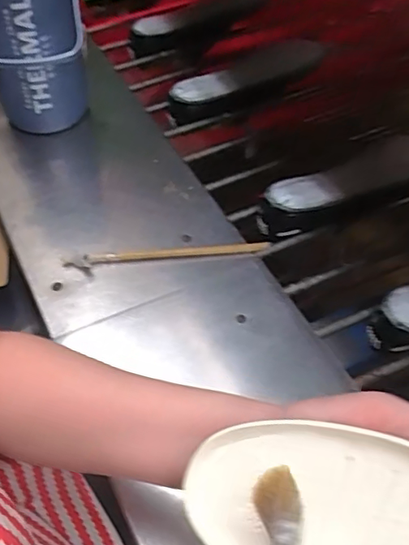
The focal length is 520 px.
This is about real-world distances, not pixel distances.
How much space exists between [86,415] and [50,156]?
483 millimetres

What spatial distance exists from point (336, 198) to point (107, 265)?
28.9cm

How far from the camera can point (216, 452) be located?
0.260 metres

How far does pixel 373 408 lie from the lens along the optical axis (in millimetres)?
252

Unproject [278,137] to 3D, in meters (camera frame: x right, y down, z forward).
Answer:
(0.114, -0.210, 0.910)

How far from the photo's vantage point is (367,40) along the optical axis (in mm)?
1106

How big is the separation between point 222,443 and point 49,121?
55.5 cm

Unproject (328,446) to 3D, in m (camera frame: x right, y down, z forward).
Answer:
(0.058, 0.084, 0.245)

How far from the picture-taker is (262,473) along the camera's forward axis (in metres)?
0.253

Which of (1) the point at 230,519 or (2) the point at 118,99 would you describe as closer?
(1) the point at 230,519

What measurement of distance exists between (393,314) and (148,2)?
72.1 centimetres

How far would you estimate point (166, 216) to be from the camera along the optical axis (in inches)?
24.30

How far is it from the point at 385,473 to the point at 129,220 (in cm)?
44.9

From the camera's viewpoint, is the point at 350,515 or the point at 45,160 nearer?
the point at 350,515

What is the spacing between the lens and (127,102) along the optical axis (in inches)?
30.48

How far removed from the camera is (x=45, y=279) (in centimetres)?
55.6

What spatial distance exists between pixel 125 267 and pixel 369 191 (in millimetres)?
307

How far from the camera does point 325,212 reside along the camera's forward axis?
667 millimetres

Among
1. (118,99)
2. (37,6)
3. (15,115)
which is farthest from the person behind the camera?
(118,99)

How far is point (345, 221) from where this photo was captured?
684 millimetres

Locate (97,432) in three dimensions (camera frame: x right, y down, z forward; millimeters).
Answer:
(-65, 99, 300)

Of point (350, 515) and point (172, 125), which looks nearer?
point (350, 515)

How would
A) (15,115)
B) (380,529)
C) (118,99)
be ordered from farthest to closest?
(118,99) > (15,115) > (380,529)
